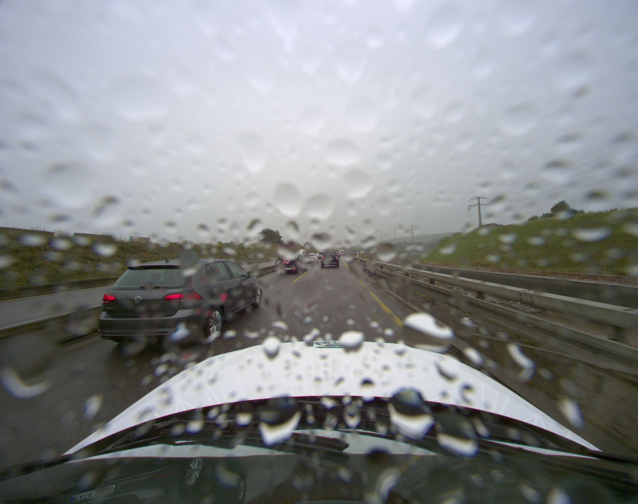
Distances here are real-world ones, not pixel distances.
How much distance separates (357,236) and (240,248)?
4477cm

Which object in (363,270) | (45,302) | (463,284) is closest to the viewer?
(463,284)

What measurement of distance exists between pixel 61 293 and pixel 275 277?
1016cm

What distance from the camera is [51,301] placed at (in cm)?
838

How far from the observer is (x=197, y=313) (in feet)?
11.9

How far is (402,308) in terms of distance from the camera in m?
6.27

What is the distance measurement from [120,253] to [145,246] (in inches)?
230

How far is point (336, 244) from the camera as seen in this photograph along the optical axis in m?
22.6

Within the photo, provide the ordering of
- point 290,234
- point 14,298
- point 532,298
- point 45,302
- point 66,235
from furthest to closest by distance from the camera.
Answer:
point 66,235 → point 290,234 → point 14,298 → point 45,302 → point 532,298

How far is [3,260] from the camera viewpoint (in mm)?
13991

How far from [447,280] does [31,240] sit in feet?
84.7

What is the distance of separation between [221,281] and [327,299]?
12.6 ft

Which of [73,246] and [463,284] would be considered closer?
[463,284]

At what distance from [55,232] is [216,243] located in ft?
101

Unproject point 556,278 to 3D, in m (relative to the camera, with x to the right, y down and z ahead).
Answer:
(1.97, 0.23, 2.01)

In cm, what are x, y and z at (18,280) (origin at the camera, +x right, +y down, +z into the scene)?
(-1627, 155, 1273)

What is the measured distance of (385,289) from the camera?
29.3ft

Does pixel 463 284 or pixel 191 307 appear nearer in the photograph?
pixel 191 307

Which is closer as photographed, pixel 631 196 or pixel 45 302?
pixel 631 196

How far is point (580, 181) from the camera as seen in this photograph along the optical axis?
6.50 feet

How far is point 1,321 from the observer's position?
582 centimetres

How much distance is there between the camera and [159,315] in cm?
324

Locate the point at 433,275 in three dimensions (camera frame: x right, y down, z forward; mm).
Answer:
(2745, 626, 5962)
